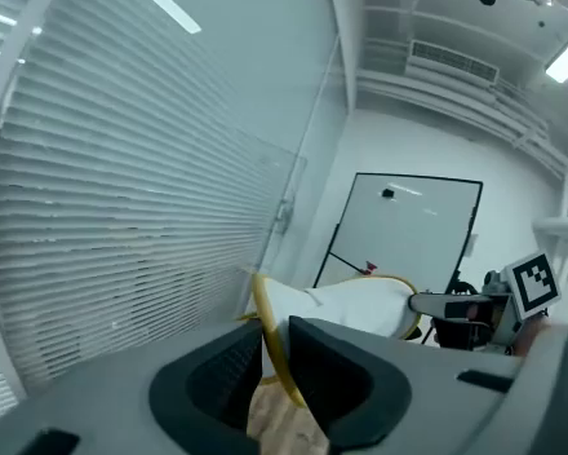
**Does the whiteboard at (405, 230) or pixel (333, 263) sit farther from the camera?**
Pixel (333, 263).

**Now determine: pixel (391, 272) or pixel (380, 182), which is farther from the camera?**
Pixel (380, 182).

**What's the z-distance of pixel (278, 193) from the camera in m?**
Around 1.1 m.

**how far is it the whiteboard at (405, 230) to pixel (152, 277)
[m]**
Around 1.6 m.

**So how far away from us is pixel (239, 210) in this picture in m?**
Around 0.8 m.

